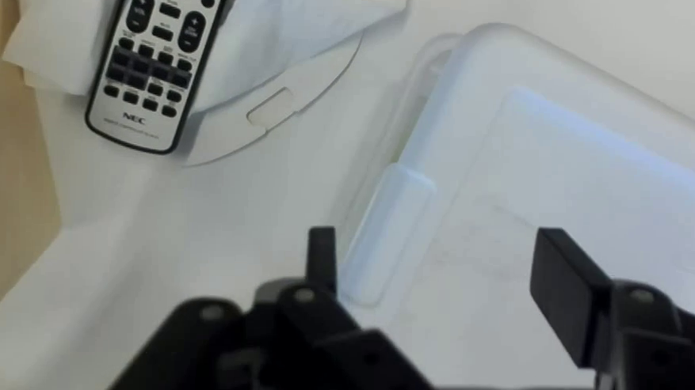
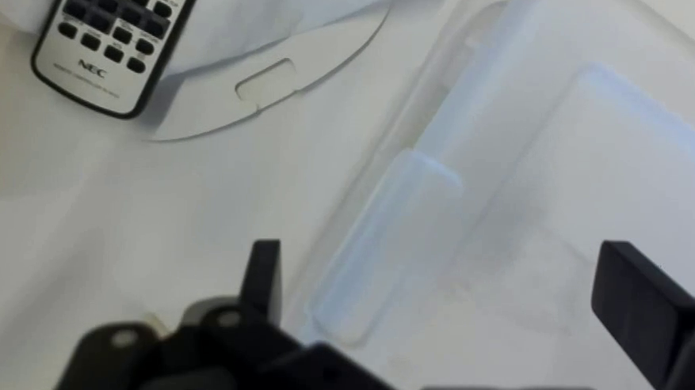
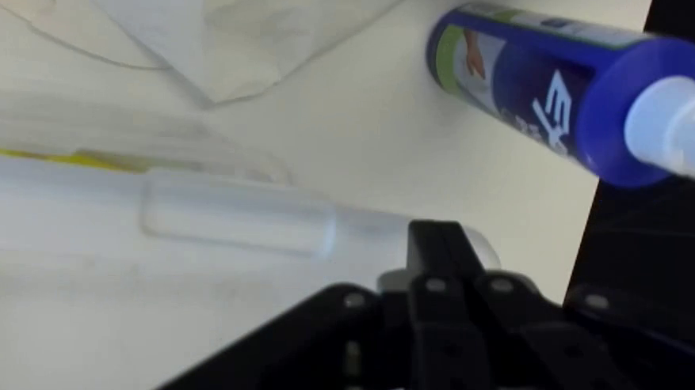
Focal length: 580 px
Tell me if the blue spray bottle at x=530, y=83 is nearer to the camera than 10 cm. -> Nope.
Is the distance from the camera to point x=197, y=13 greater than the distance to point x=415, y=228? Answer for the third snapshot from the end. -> Yep.
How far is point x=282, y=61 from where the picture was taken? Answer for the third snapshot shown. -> That's 28.2 cm.
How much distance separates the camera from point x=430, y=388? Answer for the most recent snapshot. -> It's roughly 8.8 cm from the lens.
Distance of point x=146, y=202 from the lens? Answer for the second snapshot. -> The depth is 28.2 cm.
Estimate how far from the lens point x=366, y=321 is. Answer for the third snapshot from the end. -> 25.9 cm from the camera.
